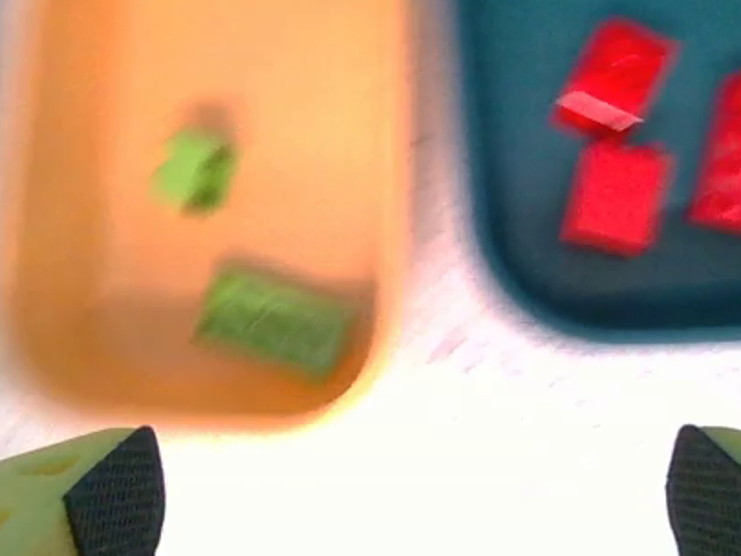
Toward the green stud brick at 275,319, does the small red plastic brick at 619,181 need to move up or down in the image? down
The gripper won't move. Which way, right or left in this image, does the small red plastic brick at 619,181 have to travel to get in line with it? left
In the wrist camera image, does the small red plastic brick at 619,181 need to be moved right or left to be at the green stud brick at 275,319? left
